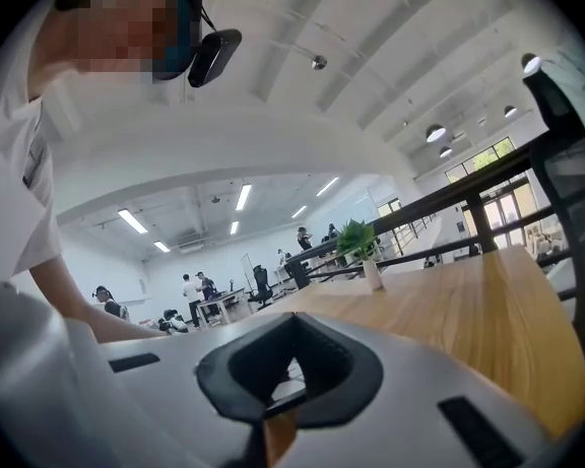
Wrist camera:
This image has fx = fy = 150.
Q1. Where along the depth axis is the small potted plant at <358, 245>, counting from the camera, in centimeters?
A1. 52.3cm or so.

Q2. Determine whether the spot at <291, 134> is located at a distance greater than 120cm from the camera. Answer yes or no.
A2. yes

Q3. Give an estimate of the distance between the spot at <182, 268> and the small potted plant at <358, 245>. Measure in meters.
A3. Estimated: 6.286m.

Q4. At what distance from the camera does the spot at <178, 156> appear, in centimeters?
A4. 135.3cm.

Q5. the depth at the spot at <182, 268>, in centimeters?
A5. The camera is 491.4cm from the spot at <182, 268>.

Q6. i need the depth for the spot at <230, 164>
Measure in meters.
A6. Around 1.615m.

